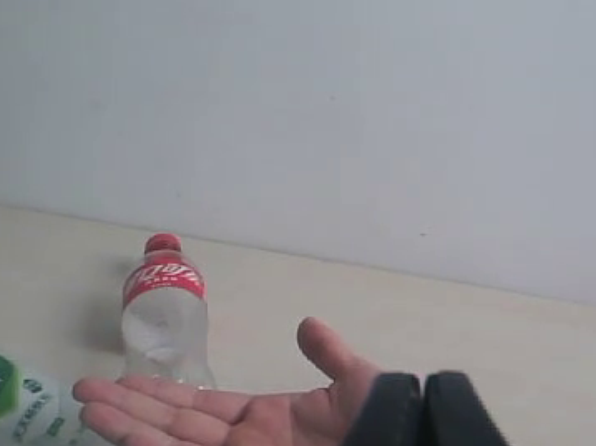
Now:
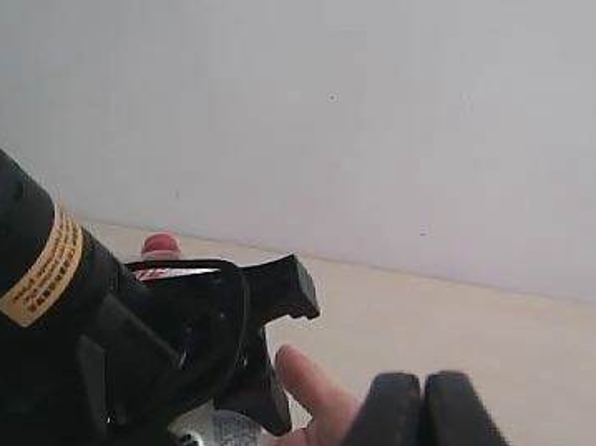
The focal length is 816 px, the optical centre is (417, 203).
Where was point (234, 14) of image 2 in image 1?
[235, 14]
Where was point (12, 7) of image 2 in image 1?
[13, 8]
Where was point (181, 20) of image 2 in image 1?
[182, 20]
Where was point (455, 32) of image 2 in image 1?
[455, 31]
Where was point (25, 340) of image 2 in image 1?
moved
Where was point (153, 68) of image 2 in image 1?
[154, 68]
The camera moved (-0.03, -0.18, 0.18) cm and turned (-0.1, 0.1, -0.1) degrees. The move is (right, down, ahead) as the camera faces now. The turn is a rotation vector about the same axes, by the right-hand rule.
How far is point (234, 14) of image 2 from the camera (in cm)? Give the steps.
In image 1: (235, 14)
Lens distortion: small
Corrected for the turn = (235, 14) rotated by (0.1, -0.1, 0.1) degrees = (234, 12)
Parallax in y = 12 − 14 = -2 px, too small to triangulate
Depth by eye ≈ 73.9 cm
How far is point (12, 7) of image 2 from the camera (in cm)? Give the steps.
In image 1: (13, 8)
Lens distortion: small
Corrected for the turn = (13, 8) rotated by (0.1, -0.1, 0.1) degrees = (11, 6)
Parallax in x = 11 − 12 = -1 px, too small to triangulate
Depth by eye ≈ 77.6 cm
